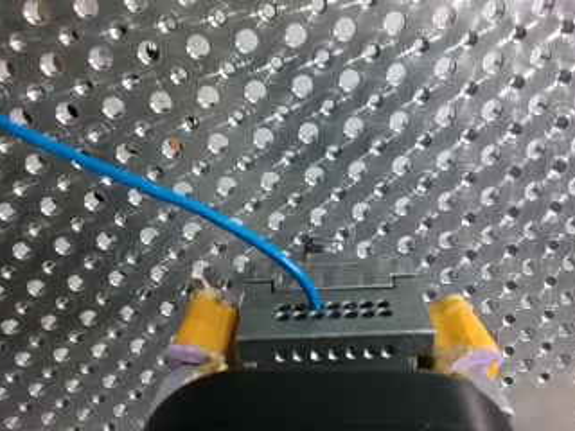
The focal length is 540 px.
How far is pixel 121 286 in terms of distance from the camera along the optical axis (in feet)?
0.886

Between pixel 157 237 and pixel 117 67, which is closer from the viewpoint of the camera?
pixel 117 67

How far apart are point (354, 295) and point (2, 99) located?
18.7cm

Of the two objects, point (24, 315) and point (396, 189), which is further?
point (24, 315)

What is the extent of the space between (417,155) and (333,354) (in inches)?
5.68

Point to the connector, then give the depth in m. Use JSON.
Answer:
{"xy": [336, 338], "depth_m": 0.116}

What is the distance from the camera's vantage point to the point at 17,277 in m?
0.270

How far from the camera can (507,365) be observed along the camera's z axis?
0.931ft

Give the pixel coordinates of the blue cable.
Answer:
(148, 191)

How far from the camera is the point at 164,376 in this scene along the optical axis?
0.290 m

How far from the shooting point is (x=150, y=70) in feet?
0.758

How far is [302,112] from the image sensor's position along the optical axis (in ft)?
0.772

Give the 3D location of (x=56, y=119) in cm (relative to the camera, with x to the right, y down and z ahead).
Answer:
(-9.8, -4.1, 24.0)

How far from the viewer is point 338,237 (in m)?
0.258

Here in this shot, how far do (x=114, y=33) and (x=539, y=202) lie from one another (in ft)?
0.658

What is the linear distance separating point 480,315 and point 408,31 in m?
0.145

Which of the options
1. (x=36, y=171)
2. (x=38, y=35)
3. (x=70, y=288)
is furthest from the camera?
(x=70, y=288)

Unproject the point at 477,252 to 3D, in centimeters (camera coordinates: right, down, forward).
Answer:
(9.3, 1.8, 25.9)

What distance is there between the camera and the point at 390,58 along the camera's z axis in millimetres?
225
